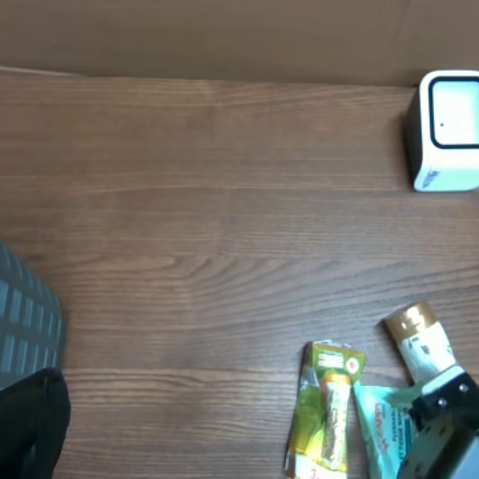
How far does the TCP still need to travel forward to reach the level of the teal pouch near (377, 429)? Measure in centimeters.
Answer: around 22.1 centimeters
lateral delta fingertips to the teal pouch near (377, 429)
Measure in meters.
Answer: 0.084 meters right
